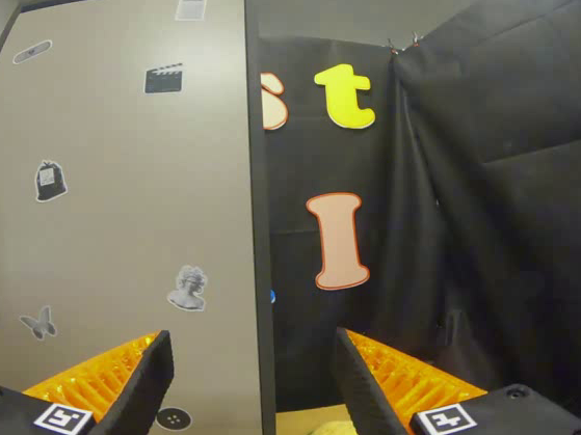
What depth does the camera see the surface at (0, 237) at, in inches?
10.9 inches.
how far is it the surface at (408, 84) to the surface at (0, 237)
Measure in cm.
121.8 centimeters.
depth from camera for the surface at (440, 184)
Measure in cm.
93.3 centimeters.
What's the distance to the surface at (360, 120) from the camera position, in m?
1.024 meters.
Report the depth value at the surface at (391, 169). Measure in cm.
100.9 centimeters.
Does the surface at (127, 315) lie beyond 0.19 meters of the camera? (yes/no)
Yes.
